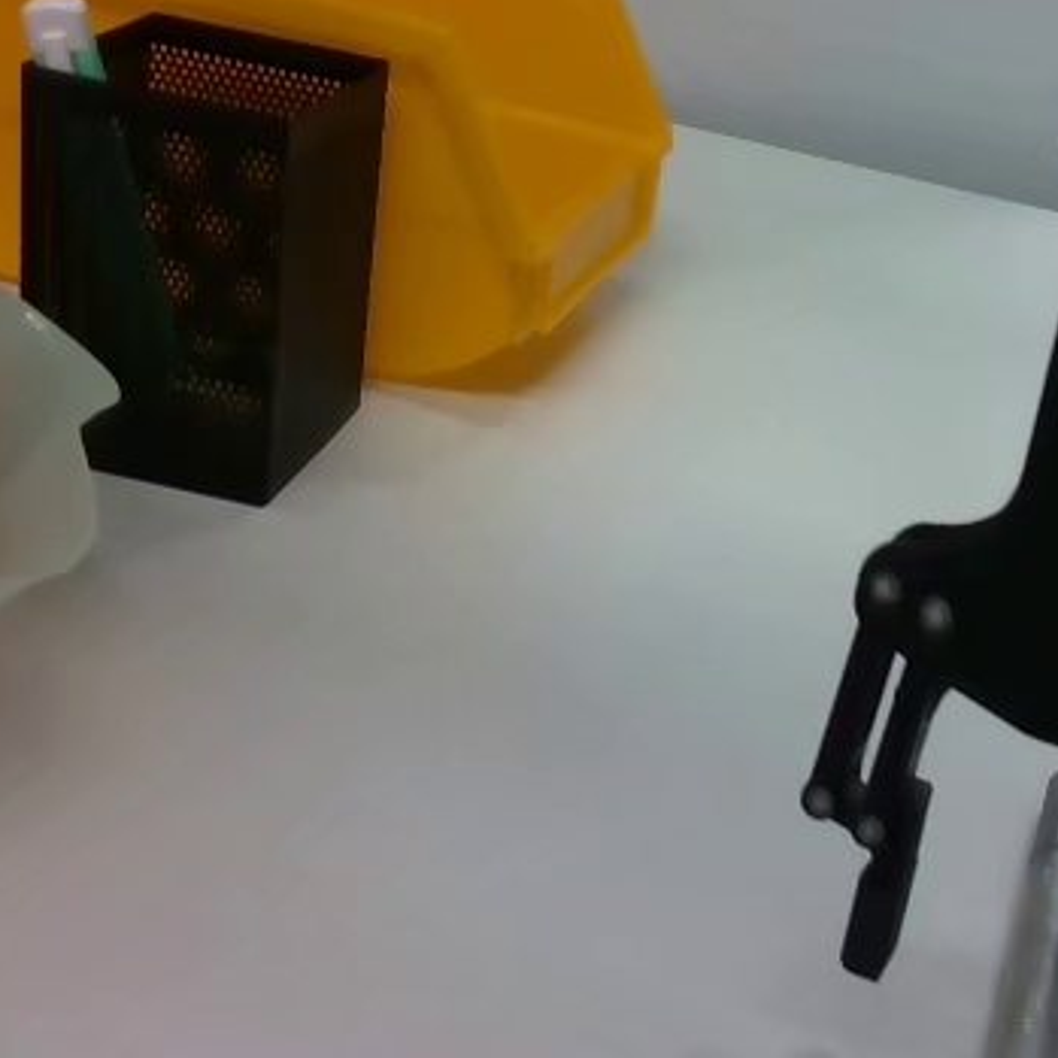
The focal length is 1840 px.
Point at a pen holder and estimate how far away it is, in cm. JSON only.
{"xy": [204, 253], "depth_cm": 47.0}
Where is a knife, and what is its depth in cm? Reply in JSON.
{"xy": [1035, 950], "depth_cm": 36.8}
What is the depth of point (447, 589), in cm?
47.2
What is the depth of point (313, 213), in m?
0.482
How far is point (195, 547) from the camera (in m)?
0.472
